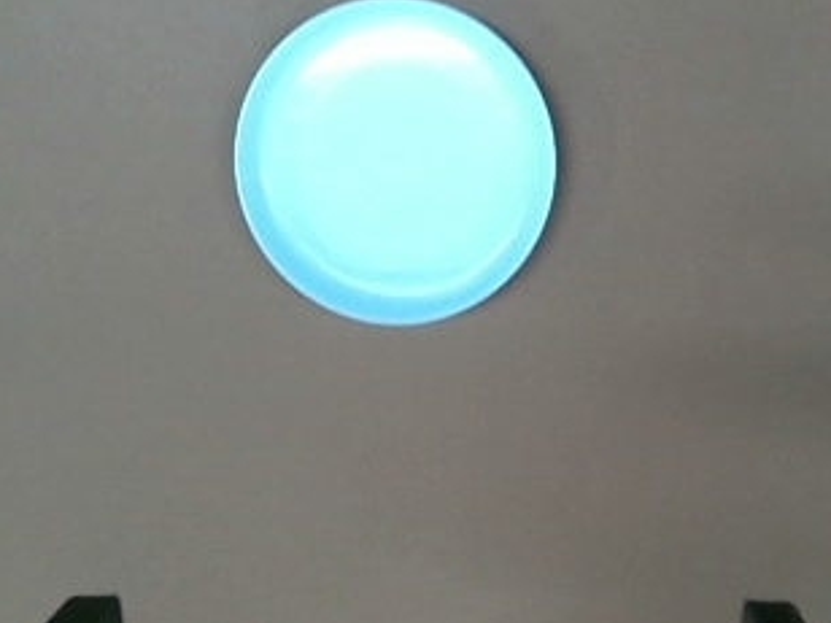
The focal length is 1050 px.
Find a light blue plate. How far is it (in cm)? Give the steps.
Pixel: (395, 130)
Edges: (236, 161), (554, 161)
Size in pixels = 554 - 236 = 318 px
Actual size ~ 18.4 cm
Depth = focal length * actual size / size in pixels = 1050 * 18.4 / 318 = 60.8 cm
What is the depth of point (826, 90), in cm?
58.3
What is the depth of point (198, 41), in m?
0.611
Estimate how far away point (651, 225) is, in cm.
60.5
